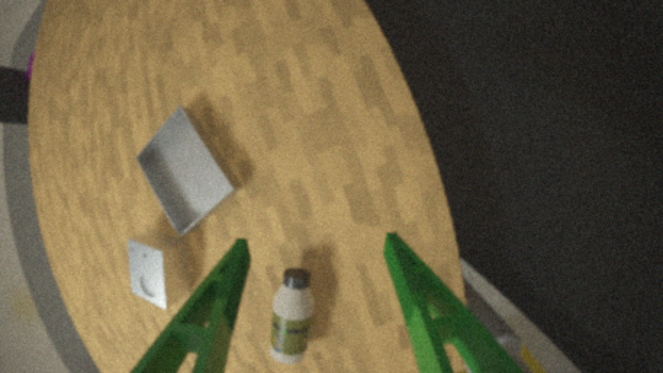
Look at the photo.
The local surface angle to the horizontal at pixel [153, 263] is 1°.
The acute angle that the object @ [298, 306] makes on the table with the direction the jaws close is 81°.
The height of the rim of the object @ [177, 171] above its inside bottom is 2.5 centimetres.
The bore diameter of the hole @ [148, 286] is 3.3 centimetres.
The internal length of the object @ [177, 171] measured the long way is 12.4 centimetres.
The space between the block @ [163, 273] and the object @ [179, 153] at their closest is 1.4 centimetres.
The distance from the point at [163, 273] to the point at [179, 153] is 15.6 centimetres.
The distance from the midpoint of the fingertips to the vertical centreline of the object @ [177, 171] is 19.3 centimetres.
